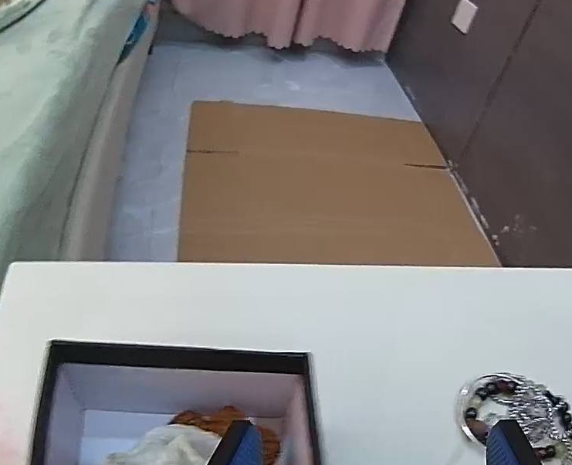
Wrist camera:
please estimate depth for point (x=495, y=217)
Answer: 101 centimetres
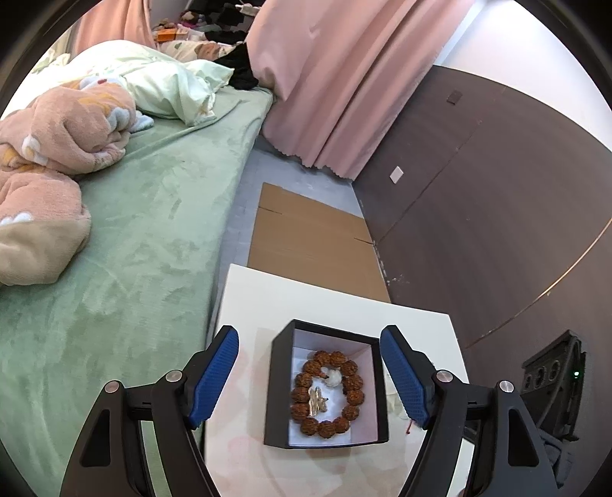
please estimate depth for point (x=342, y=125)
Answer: 129 centimetres
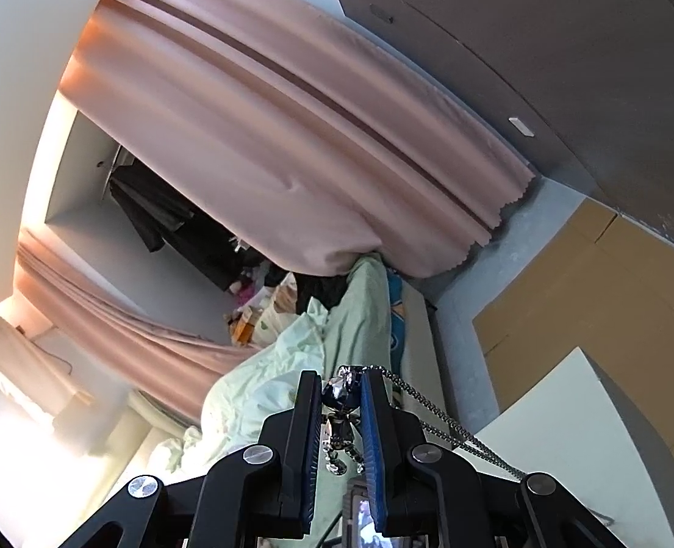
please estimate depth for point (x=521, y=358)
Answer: 104 centimetres
